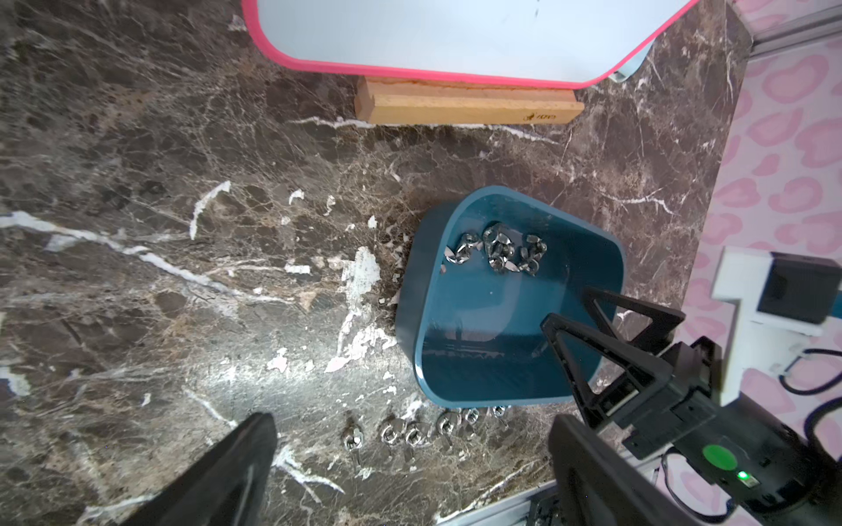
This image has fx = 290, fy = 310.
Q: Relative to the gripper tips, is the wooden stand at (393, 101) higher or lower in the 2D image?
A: In the 2D image, the wooden stand at (393, 101) appears higher than the gripper tips.
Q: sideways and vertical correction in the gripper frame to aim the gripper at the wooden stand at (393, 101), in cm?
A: Go 1.1 cm to the left and 8.9 cm up.
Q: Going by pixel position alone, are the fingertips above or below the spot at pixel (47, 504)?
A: The fingertips appear above the spot at pixel (47, 504) in the photo.
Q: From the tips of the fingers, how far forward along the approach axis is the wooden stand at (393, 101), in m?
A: Estimated 0.133 m.
